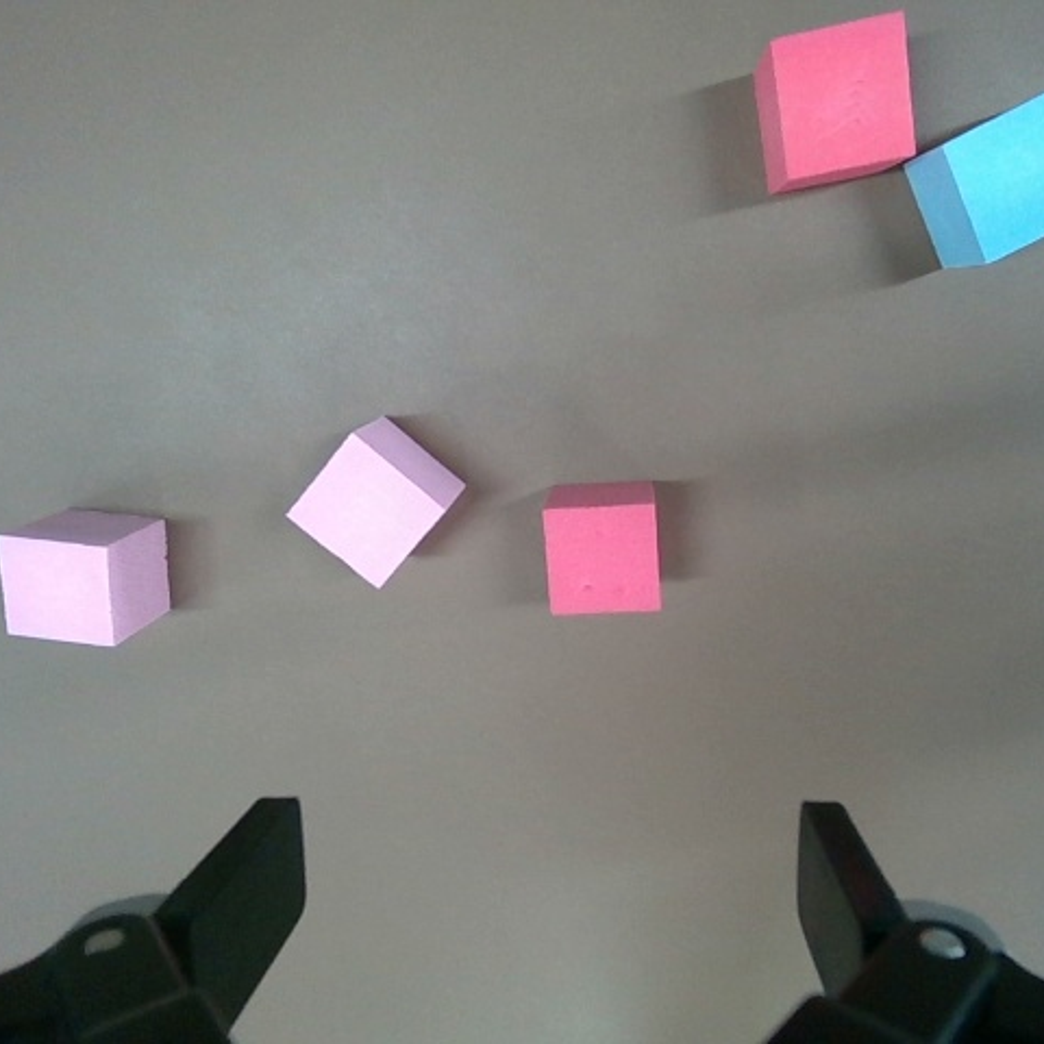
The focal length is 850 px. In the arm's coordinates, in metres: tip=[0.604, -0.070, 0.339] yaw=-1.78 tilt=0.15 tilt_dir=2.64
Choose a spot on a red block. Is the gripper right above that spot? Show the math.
Red block: at (603, 551)
Where the gripper would land: (606, 523)
Error right in the picture ≈ -0.002 m
Error up in the picture ≈ -0.016 m
Picture right, in the arm's axes = (cos(yaw), sin(yaw)) = (cos(-1.78), sin(-1.78)) = (-0.208, -0.978)
Picture up, in the arm's axes = (-sin(yaw), cos(yaw)) = (0.978, -0.208)
Move = error right · picture right + error up · picture up = -0.002 · (-0.208, -0.978) + (-0.016) · (0.978, -0.208) = (-0.015, 0.005) m
Target = tip + move = (0.604, -0.070) + (-0.015, 0.005) = (0.589, -0.065) m
Distance to move = √((-0.015)² + 0.005²) = 0.016 m
Lined up (within 0.02 m)? 0.016 < 0.02, so yes
